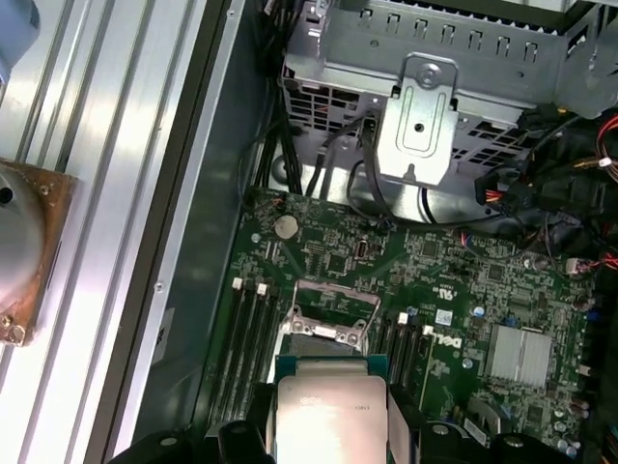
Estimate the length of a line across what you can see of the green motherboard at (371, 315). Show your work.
Physical size ~ 30.4 cm
Opposite edges: (219, 305), (584, 330)
Size in pixels = sqrt((584 - 219)**2 + (330 - 305)**2) = 366 px
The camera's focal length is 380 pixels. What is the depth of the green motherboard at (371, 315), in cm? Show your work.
Distance from the camera = focal length * physical size / size in pixels = 380 * 30.4 / 366 = 31.6 cm
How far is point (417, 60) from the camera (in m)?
0.254
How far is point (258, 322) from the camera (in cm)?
31.6
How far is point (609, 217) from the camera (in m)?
0.263
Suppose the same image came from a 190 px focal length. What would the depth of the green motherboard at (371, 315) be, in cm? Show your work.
Distance from the camera = focal length * physical size / size in pixels = 190 * 30.4 / 366 = 15.8 cm
